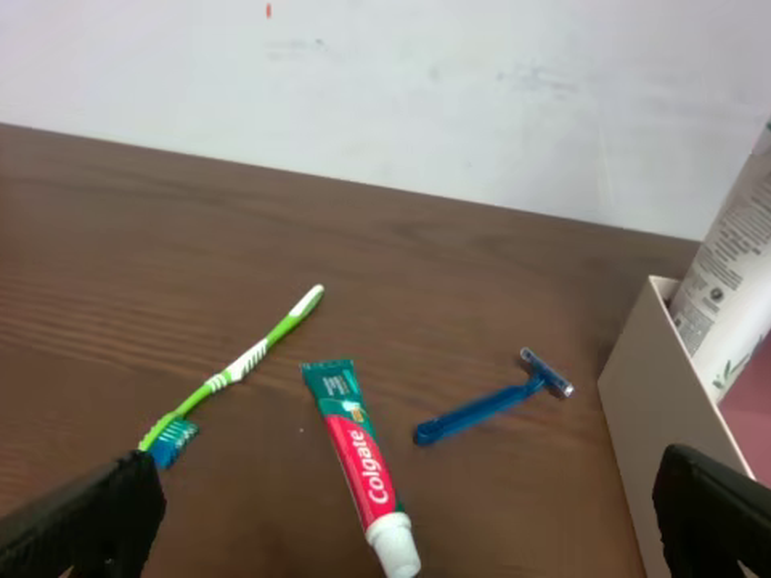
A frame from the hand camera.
From the camera's view, would pushing the white tube at (770, 217) on its left side make it slide toward the green toothbrush at (240, 373)?
A) no B) yes
-> A
In a list sorted by decreasing x-coordinate, would an object exactly at the image centre come after or before the white tube at (770, 217)?
A) after B) before
-> A
Does the green toothbrush at (240, 373) fall inside the left half of the frame?
A) no B) yes
-> B
Which direction, right or left, would the blue razor at (489, 408) travel in this view if relocated farther from the gripper on the same side?
A) left B) right
-> B
If the image is cropped to the columns between its left edge and the blue razor at (489, 408)'s center, is the toothpaste at (357, 466)'s center inside the crop?
A) no B) yes
-> B
If the items were listed from top to bottom as they appear in the image, would the blue razor at (489, 408) come before the white tube at (770, 217)?
A) yes B) no
-> B
